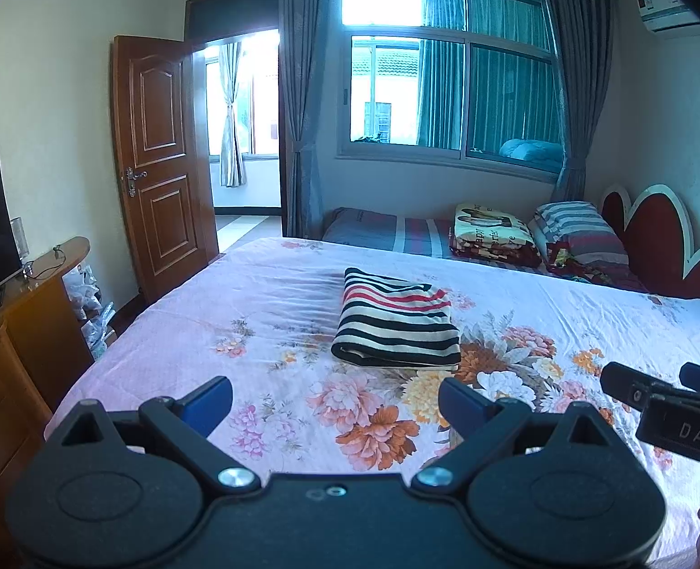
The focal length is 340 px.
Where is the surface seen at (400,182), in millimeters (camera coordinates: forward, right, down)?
(2200, 345, -686)

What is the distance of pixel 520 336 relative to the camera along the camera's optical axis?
2.092 feet

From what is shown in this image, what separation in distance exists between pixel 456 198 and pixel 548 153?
893mm

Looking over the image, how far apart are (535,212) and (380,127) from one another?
1241 mm

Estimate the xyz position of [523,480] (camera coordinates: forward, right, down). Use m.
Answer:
(0.053, 0.035, 0.039)

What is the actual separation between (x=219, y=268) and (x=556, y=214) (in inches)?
75.24

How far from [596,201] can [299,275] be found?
2307 mm

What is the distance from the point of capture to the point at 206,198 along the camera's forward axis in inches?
100.42

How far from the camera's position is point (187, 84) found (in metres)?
2.02

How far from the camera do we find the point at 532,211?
2094 millimetres

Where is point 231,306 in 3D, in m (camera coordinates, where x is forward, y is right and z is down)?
(0.677, -0.248, 0.044)

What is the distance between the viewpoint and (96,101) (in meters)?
1.40

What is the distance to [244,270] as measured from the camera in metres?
0.83

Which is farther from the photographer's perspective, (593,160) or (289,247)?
(593,160)

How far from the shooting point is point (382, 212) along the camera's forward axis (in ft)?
7.54

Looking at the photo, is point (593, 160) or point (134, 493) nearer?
point (134, 493)

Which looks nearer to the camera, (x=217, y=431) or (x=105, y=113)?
(x=217, y=431)

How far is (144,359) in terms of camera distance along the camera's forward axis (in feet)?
1.62

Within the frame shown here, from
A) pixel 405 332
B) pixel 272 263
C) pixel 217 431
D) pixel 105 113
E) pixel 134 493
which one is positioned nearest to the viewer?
pixel 134 493

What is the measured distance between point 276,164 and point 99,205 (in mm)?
2205

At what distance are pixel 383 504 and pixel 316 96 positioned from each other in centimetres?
230.4

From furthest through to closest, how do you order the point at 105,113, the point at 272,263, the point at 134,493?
1. the point at 105,113
2. the point at 272,263
3. the point at 134,493

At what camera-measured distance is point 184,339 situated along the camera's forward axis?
1.835 ft
